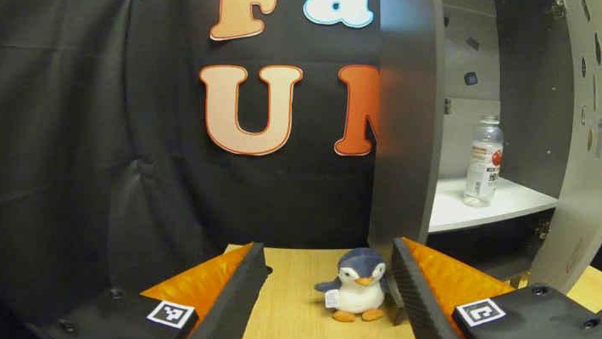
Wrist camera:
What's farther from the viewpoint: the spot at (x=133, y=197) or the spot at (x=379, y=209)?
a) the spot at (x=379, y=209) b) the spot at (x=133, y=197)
b) the spot at (x=133, y=197)
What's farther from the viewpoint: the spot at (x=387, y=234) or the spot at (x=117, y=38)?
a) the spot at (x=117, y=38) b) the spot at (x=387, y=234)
a) the spot at (x=117, y=38)
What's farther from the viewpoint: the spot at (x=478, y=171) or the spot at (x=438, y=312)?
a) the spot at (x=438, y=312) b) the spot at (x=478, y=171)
b) the spot at (x=478, y=171)
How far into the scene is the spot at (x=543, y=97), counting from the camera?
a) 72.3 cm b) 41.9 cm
b) 41.9 cm
